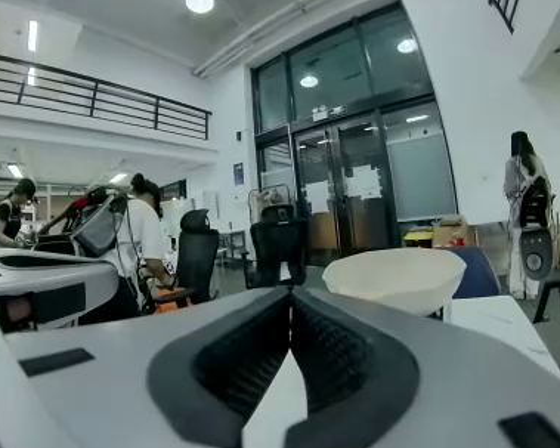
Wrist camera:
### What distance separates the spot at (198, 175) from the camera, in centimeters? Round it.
533

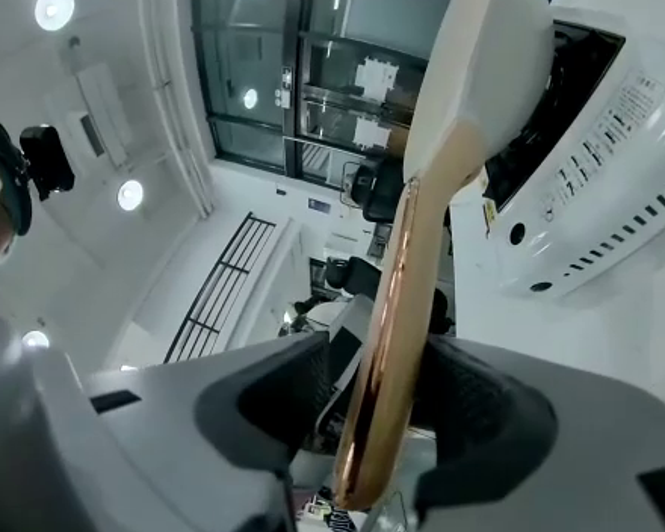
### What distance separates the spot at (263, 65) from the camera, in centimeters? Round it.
261

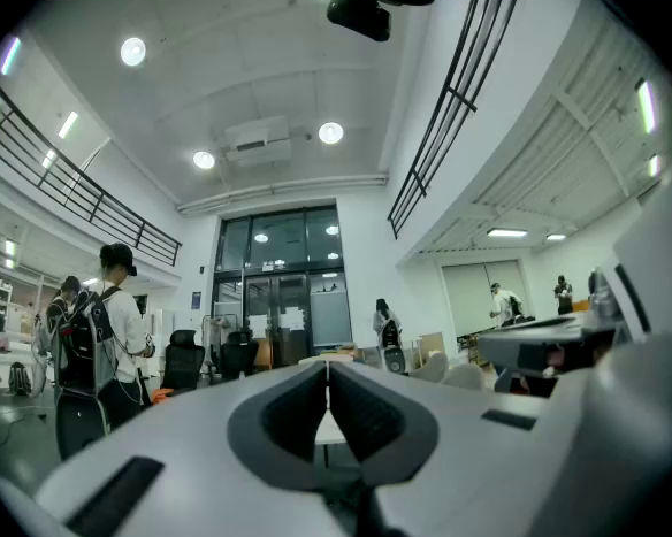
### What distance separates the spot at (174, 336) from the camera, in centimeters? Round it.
121

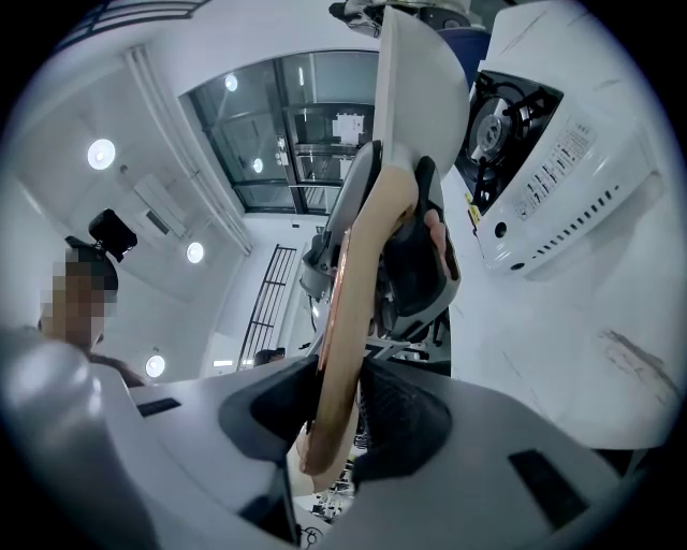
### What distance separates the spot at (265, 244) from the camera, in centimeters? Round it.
521

